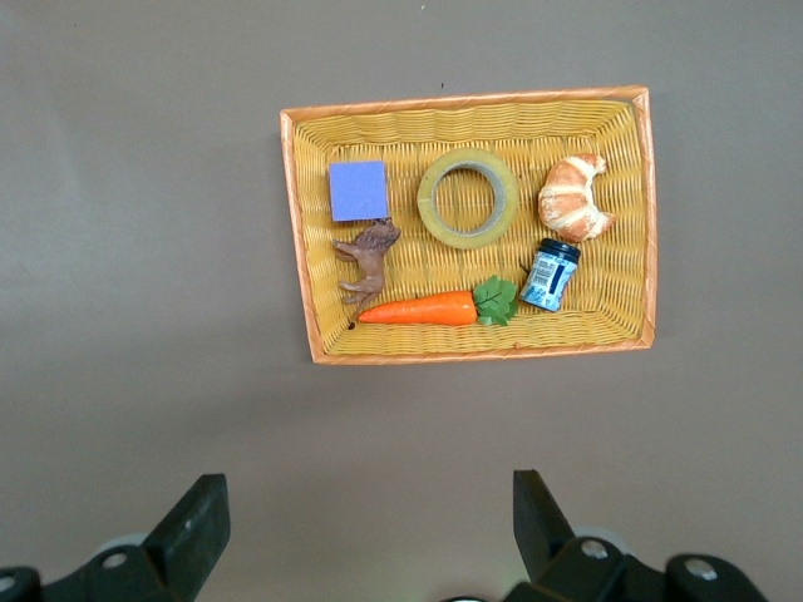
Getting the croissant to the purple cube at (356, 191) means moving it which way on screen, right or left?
Left

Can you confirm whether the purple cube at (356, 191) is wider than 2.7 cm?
Yes

